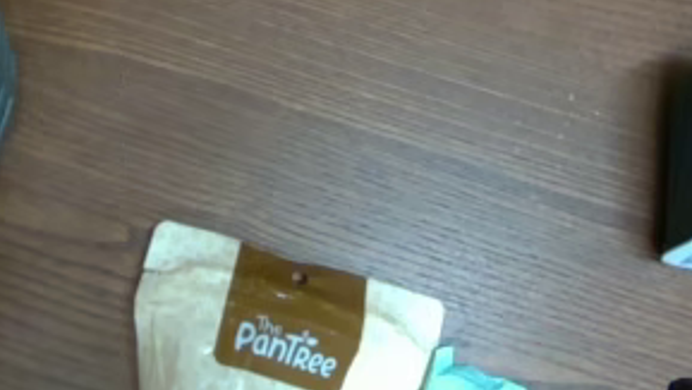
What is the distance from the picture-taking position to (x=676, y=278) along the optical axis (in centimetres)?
44.2

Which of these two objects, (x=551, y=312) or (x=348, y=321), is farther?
(x=551, y=312)

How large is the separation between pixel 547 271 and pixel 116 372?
9.12 inches

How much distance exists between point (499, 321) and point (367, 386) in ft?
0.271

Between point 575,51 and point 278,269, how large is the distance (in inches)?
8.37

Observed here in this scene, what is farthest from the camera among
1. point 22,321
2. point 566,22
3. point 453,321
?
point 566,22

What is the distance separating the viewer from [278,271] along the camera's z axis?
394mm

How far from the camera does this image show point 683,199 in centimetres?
41.9

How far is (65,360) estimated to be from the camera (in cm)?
38.7

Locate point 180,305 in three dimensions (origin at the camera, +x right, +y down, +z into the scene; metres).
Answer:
(-0.080, 0.052, 0.371)

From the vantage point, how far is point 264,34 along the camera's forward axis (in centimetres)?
42.8

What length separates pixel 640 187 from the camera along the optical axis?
0.447m

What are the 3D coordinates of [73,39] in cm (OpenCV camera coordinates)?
(-15.0, -8.5, 41.1)

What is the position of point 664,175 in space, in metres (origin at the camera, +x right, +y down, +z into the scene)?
(0.175, -0.012, 0.449)

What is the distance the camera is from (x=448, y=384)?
0.397m

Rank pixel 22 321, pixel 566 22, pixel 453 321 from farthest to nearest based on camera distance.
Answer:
1. pixel 566 22
2. pixel 453 321
3. pixel 22 321

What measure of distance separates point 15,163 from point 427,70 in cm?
23.0

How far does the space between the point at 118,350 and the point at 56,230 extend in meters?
0.070

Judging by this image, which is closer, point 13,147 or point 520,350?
point 13,147

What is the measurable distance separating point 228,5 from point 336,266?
0.512 ft

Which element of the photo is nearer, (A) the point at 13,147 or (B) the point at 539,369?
(A) the point at 13,147

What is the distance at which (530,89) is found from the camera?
446 millimetres

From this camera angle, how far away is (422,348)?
40.4 centimetres
